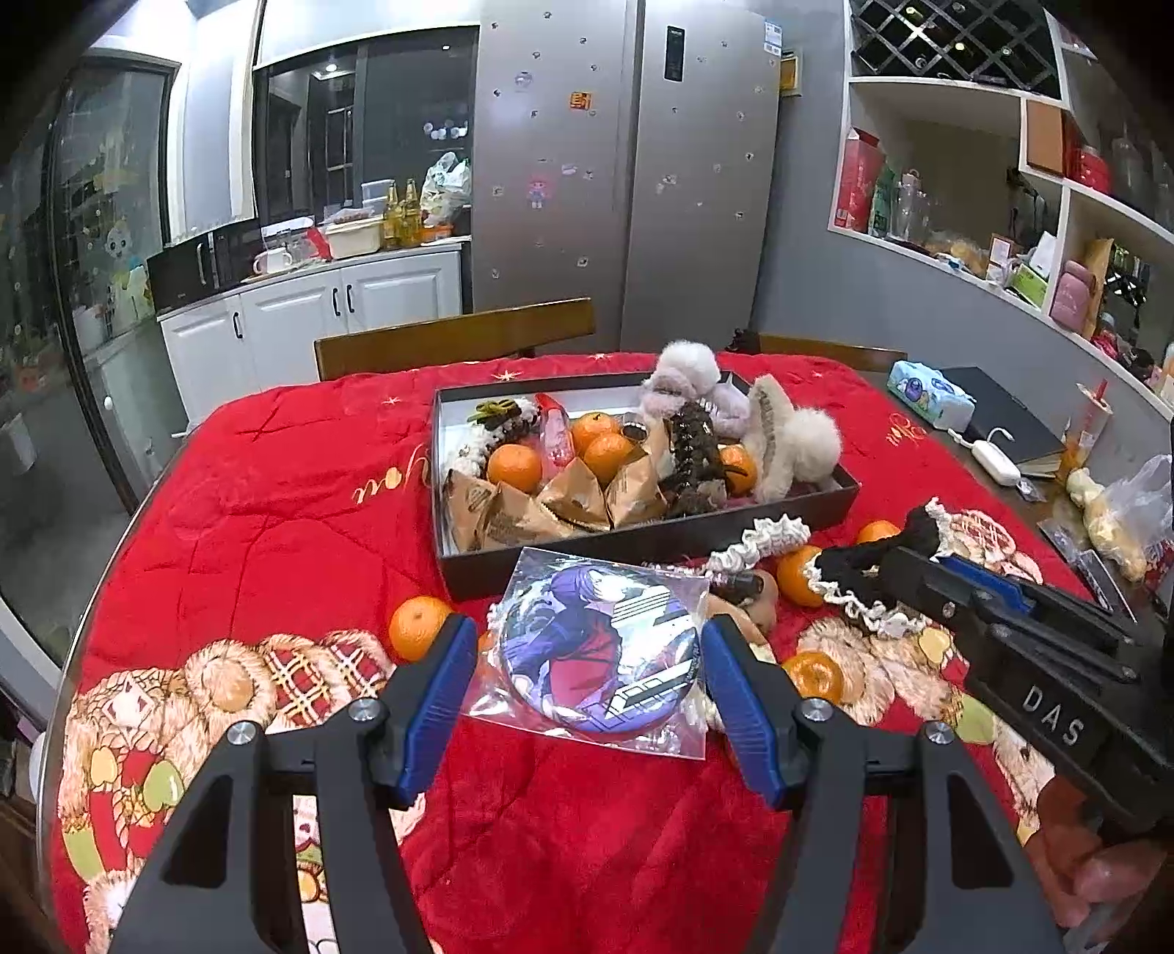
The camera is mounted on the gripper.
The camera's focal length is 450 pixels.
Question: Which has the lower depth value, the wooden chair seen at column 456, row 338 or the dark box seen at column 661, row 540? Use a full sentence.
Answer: Of the wooden chair seen at column 456, row 338 and the dark box seen at column 661, row 540, nearest the camera position is the dark box.

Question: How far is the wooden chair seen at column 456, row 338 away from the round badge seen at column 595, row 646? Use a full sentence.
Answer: A string stretched from the wooden chair seen at column 456, row 338 to the round badge seen at column 595, row 646 would measure 72.7 centimetres.

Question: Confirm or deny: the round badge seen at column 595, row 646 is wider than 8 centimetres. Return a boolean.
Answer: False

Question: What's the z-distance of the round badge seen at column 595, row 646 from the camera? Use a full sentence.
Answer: The round badge seen at column 595, row 646 has a depth from the camera of 11.4 centimetres.

